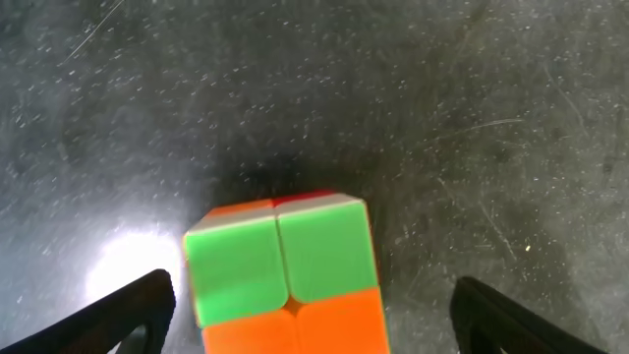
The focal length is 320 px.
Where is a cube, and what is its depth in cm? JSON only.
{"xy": [321, 222], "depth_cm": 9.5}
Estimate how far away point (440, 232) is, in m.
0.146
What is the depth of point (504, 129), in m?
0.149
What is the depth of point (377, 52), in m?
0.141
